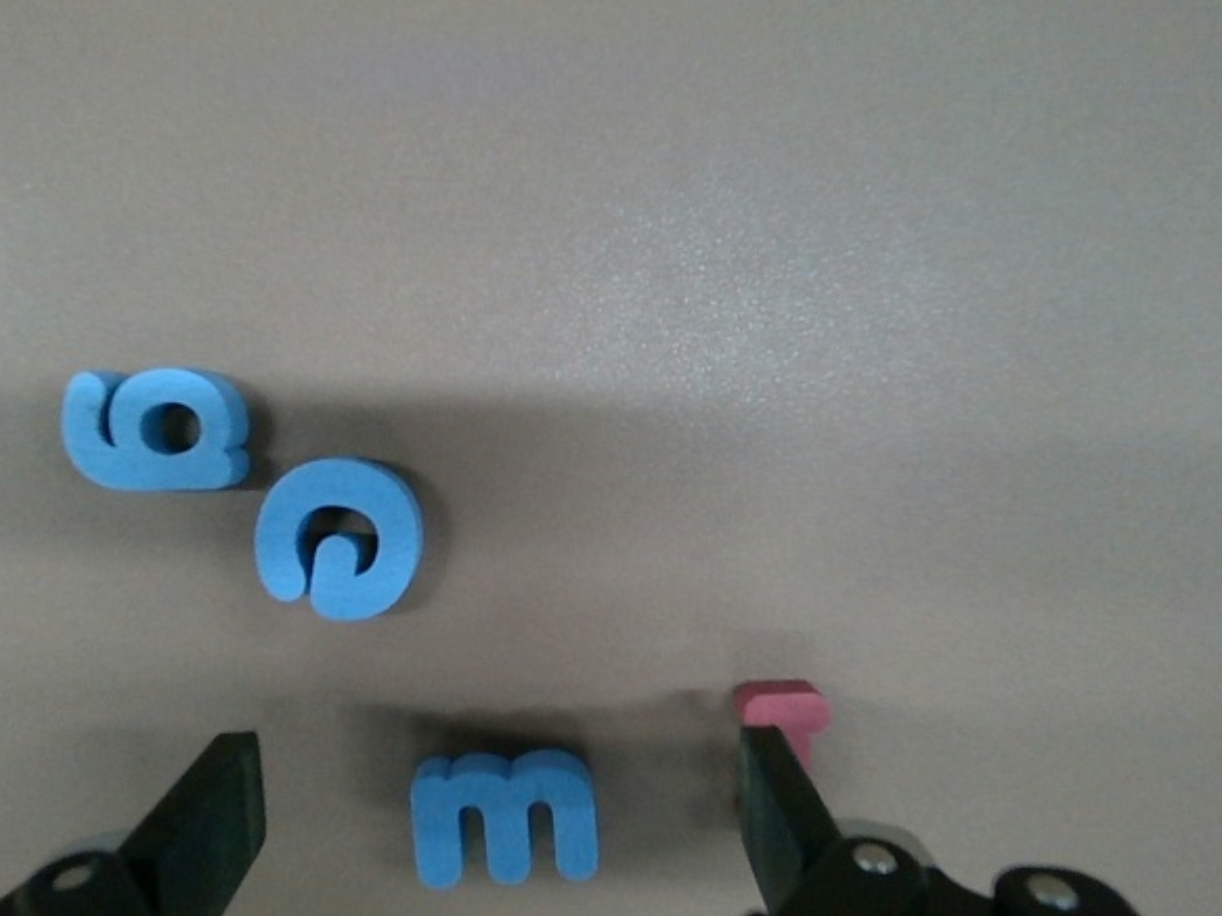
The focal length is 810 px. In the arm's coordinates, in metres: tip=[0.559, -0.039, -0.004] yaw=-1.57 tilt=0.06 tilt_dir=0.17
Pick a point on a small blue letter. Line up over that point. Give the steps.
Small blue letter: at (116, 443)
Going straight down, the gripper lands at: (502, 742)
Error right in the picture ≈ -0.072 m
Error up in the picture ≈ 0.062 m
Picture right, in the arm's axes = (cos(yaw), sin(yaw)) = (cos(-1.57), sin(-1.57)) = (0.001, -1.000)
Picture up, in the arm's axes = (-sin(yaw), cos(yaw)) = (1.000, 0.001)
Move = error right × picture right + error up × picture up = -0.072 × (0.001, -1.000) + 0.062 × (1.000, 0.001) = (0.062, 0.072) m
New position = tip + move = (0.559, -0.039) + (0.062, 0.072) = (0.621, 0.033) m
Distance to move = √(0.062² + 0.072²) = 0.095 m
Lined up to begin with (within 0.02 m)? 0.095 ≥ 0.02, so no
